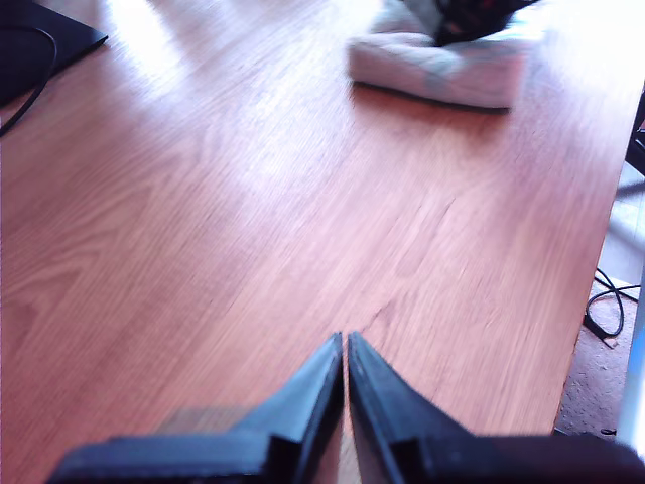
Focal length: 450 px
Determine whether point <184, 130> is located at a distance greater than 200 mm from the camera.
Yes
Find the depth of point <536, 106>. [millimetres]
Approx. 362 mm
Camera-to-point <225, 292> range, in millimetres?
Approx. 263 mm
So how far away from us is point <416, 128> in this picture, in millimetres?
Approx. 349 mm
